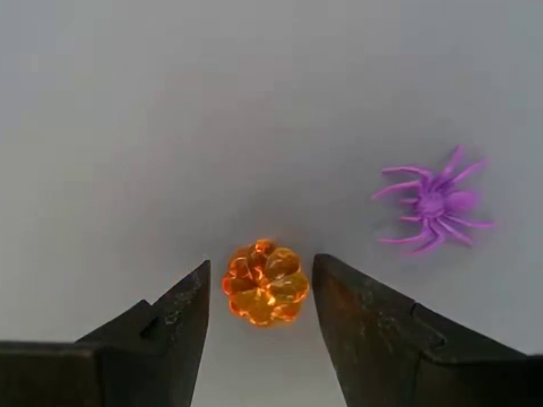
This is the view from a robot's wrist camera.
Going left to right through the image, is the purple spider the first of the purple spider and the translucent orange pumpkin you would count?
Options: yes | no
-> no
Is more or less of the purple spider found on the photo's right half than on its left half?
Options: more | less
-> more
